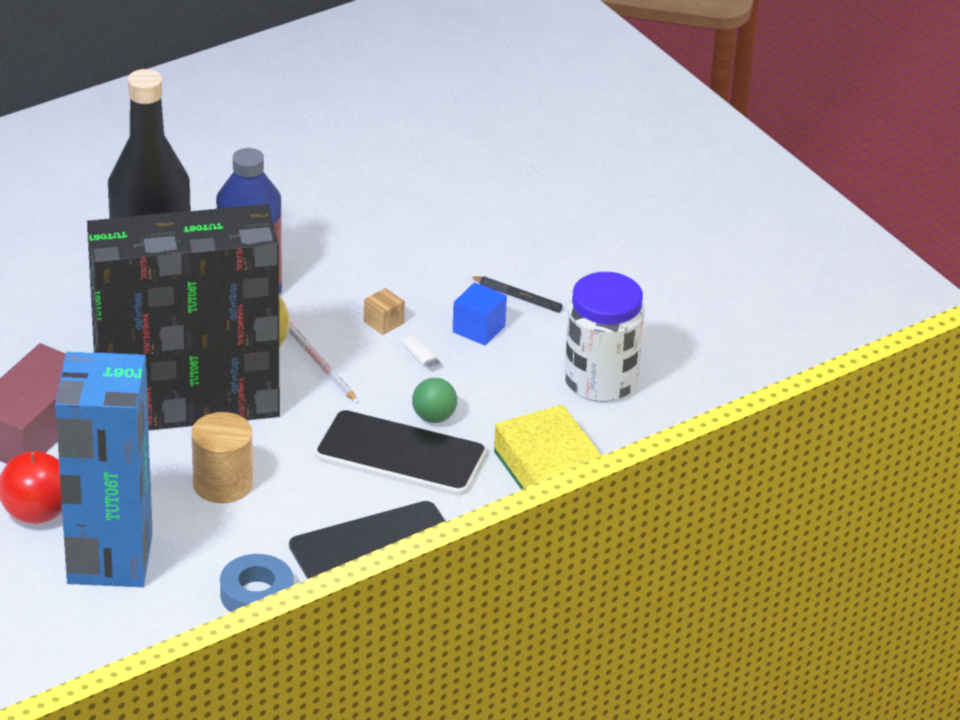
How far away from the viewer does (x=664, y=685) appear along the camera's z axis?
2517 millimetres

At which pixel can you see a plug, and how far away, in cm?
(421, 352), 305.6 cm

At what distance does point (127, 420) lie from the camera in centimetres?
268.2

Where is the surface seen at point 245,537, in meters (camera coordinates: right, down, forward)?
(-0.210, 0.159, 2.859)

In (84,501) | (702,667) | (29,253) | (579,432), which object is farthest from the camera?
(29,253)

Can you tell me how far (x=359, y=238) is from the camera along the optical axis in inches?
126.35

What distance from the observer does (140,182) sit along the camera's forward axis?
2.921m

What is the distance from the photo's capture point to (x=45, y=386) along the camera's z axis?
9.617 ft

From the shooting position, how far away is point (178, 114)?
3.366m

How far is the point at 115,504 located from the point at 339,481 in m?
0.258

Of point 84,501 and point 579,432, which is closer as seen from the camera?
point 84,501

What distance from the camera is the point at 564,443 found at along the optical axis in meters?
2.920

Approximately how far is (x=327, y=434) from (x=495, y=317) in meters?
0.225

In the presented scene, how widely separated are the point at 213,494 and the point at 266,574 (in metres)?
0.118

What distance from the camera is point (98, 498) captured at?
2.738 m

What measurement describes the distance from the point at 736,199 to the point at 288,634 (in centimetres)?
119.3

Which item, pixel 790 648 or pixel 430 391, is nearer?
pixel 790 648

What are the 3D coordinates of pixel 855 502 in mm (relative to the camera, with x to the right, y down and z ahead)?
(297, 113, 2528)
